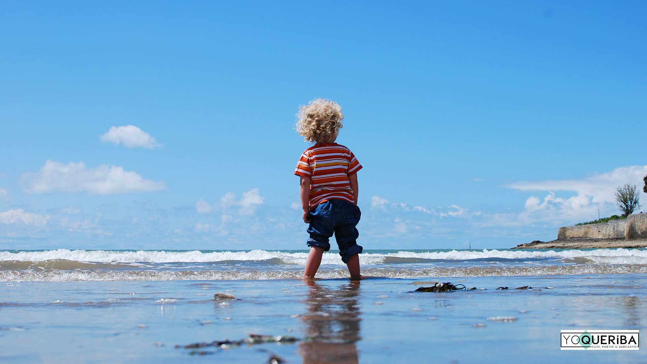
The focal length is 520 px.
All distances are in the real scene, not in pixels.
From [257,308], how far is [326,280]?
92.4 inches

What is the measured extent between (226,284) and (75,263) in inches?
234

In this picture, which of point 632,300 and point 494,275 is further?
point 494,275

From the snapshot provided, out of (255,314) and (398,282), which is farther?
(398,282)

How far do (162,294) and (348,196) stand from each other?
2.06 metres

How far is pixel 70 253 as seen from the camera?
15.7 meters

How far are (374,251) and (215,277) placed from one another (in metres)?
65.3

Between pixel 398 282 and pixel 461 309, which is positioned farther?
pixel 398 282

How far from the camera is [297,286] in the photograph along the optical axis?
4516 mm

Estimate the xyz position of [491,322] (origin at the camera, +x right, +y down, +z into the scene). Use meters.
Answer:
(0.76, 0.64, 2.34)

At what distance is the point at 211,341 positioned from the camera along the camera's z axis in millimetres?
1874

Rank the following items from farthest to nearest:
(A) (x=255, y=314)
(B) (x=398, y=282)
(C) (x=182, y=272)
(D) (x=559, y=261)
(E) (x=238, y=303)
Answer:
(D) (x=559, y=261), (C) (x=182, y=272), (B) (x=398, y=282), (E) (x=238, y=303), (A) (x=255, y=314)

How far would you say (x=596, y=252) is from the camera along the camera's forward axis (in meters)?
26.9

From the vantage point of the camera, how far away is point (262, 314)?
264 centimetres

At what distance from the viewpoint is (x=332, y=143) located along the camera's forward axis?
5289 millimetres

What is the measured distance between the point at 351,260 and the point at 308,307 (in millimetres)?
2462

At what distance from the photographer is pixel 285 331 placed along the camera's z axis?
207 cm

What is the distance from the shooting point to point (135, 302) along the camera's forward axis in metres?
3.29

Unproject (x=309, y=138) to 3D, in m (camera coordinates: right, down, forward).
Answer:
(-0.15, -0.45, 5.29)

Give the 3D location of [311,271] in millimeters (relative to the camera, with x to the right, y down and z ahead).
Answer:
(-124, 902, 5215)

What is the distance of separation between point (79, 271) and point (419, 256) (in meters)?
14.0

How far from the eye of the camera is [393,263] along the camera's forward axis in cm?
1228

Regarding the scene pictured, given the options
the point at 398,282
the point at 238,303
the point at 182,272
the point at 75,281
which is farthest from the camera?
the point at 182,272
